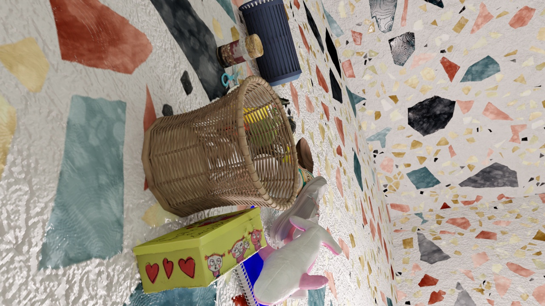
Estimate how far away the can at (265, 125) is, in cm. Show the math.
Edges: (266, 105), (266, 146)
True size: about 11.2 cm
Apparent size = 146 - 105 = 41 px
Focal length: about 390 px
Depth = focal length * true size / apparent size = 390 * 11.2 / 41 = 106.5 cm
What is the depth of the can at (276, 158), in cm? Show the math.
Edges: (275, 136), (275, 174)
True size: about 10.2 cm
Apparent size = 174 - 136 = 38 px
Depth = focal length * true size / apparent size = 390 * 10.2 / 38 = 104.7 cm
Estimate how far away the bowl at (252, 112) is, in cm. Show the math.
Edges: (227, 92), (268, 115)
True size: about 11.5 cm
Apparent size = sqrt((268 - 227)^2 + (115 - 92)^2) = 47 px
Depth = focal length * true size / apparent size = 390 * 11.5 / 47 = 95.4 cm
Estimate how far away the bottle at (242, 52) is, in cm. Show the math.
Edges: (217, 58), (262, 43)
True size: about 11.7 cm
Apparent size = sqrt((262 - 217)^2 + (58 - 43)^2) = 47 px
Depth = focal length * true size / apparent size = 390 * 11.7 / 47 = 97.1 cm
